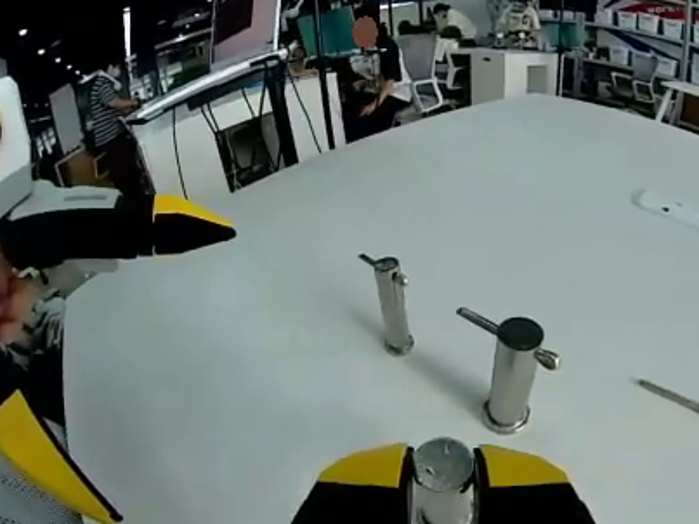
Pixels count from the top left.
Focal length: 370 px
The extra depth of the spot at (642, 28) over the spot at (484, 422) is 274cm.
The extra depth of the spot at (640, 125) over the spot at (255, 228) is 19cm.
The extra depth of the spot at (172, 337) over the spot at (443, 476) is 18cm.
Measured point to point, the spot at (640, 125) and the spot at (536, 216) are 60cm apart.
